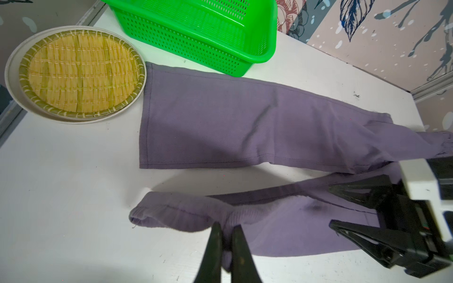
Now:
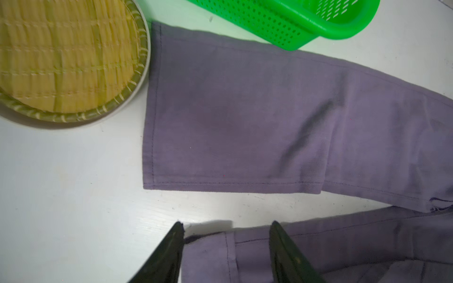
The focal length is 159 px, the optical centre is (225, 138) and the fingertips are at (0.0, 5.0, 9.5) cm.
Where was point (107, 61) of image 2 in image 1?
[115, 83]
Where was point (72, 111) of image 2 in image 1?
[90, 111]
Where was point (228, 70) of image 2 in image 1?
[198, 89]
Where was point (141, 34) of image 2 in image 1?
[140, 66]
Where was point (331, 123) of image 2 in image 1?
[272, 117]
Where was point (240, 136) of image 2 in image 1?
[210, 129]
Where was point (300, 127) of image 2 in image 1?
[252, 122]
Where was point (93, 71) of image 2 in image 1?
[105, 88]
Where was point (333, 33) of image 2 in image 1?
[254, 59]
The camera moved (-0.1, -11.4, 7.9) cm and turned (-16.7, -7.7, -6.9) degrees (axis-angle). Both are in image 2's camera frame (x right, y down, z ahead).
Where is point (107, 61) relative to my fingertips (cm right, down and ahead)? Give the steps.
Match in image 1: (115, 83)
Lens distortion: small
Without the rotation = (115, 83) rotated by (16.7, 7.7, 6.9) degrees = (140, 18)
Shift in y = 18 - 61 = -43 px
Pixels from centre = 18 - 138 = -120 px
Depth = (focal length * move down - pixels from centre * move ahead) / shift = (159 * (-11.4) - (-120) * 7.9) / (-43) = (-1812.6 - (-948)) / (-43) = -864.6 / (-43) = 20.1 cm
Right of the camera ≈ -15.0 cm
Down from the camera ≈ -9.1 cm
From the fingertips = (right, down, depth) - fingertips = (-15.0, -9.1, 20.1) - (0.0, 5.0, 9.5) = (-15.0, -14.1, 10.6) cm
Would the fingertips close on that exact spot? no
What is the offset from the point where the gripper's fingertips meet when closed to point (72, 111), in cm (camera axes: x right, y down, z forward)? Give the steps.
Match in image 1: (90, 111)
Lens distortion: small
Without the rotation = (90, 111) rotated by (16.7, 7.7, 6.9) degrees = (118, 49)
Shift in y = 49 - 111 = -62 px
Pixels from centre = 49 - 138 = -89 px
Depth = (focal length * move down - pixels from centre * move ahead) / shift = (159 * (-11.4) - (-89) * 7.9) / (-62) = (-1812.6 - (-703.1)) / (-62) = -1109.5 / (-62) = 17.9 cm
Right of the camera ≈ -17.3 cm
Down from the camera ≈ -2.9 cm
From the fingertips = (right, down, depth) - fingertips = (-17.3, -2.9, 17.9) - (0.0, 5.0, 9.5) = (-17.3, -7.9, 8.4) cm
Would the fingertips close on that exact spot? no
